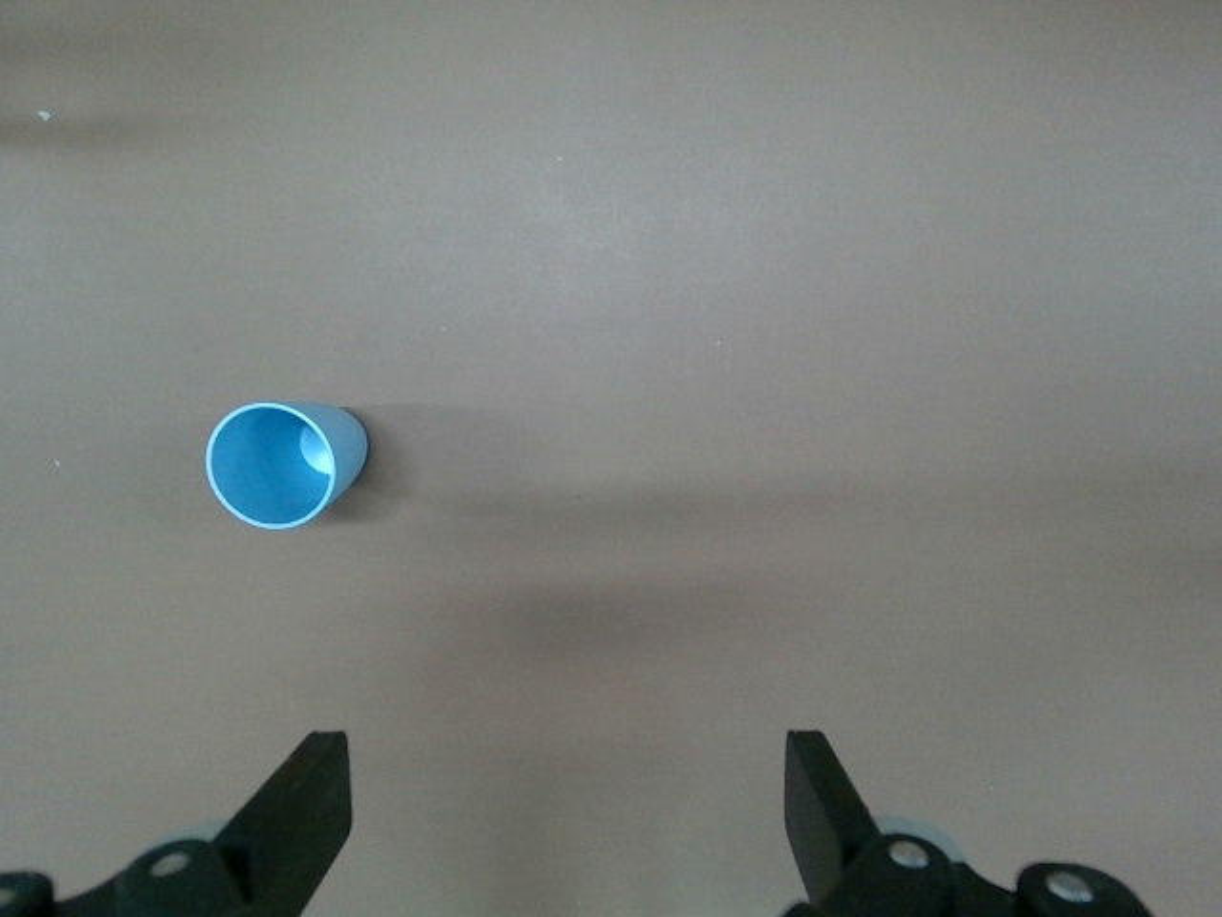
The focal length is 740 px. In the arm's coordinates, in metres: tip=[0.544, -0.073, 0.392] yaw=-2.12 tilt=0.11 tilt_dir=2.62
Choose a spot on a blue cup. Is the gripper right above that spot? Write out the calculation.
Blue cup: at (281, 459)
Spot straight below the gripper: (601, 445)
Error right in the picture: about -0.228 m
Error up in the picture: about 0.000 m
Picture right, in the arm's axes = (cos(yaw), sin(yaw)) = (cos(-2.12), sin(-2.12)) = (-0.522, -0.853)
Picture up, in the arm's axes = (-sin(yaw), cos(yaw)) = (0.853, -0.522)
Move = error right * picture right + error up * picture up = -0.228 * (-0.522, -0.853) + 0.000 * (0.853, -0.522) = (0.119, 0.194) m
New position = tip + move = (0.544, -0.073) + (0.119, 0.194) = (0.663, 0.121) m
Distance to move = sqrt(0.119^2 + 0.194^2) = 0.228 m
Lined up (within 0.02 m)? 0.228 >= 0.02, so no
